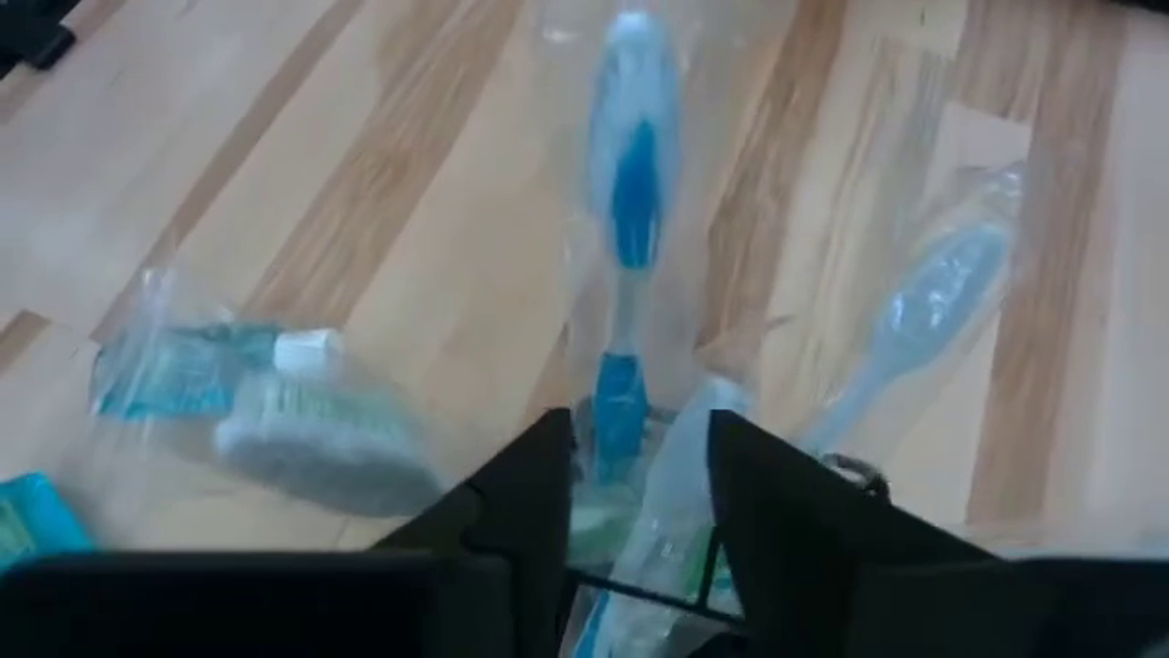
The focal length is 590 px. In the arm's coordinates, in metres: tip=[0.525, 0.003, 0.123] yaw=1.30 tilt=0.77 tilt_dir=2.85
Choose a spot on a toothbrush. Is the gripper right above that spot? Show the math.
Toothbrush: pixel (936, 302)
Spot straight below the gripper: (632, 453)
Error right in the image ~ 0.147 m
Error up in the image ~ 0.091 m
Image right, in the arm's axes = (cos(yaw), sin(yaw)) = (cos(1.30), sin(1.30)) = (0.267, 0.964)
Image up, in the arm's axes = (-sin(yaw), cos(yaw)) = (-0.964, 0.267)
Move = error right * image right + error up * image up = 0.147 * (0.267, 0.964) + 0.091 * (-0.964, 0.267) = (-0.048, 0.166) m
Goal = tip + move = (0.525, 0.003) + (-0.048, 0.166) = (0.477, 0.169) m
Length of the move = sqrt((-0.048)**2 + 0.166**2) = 0.173 m
Lined up (within 0.02 m)? 0.173 >= 0.02, so no
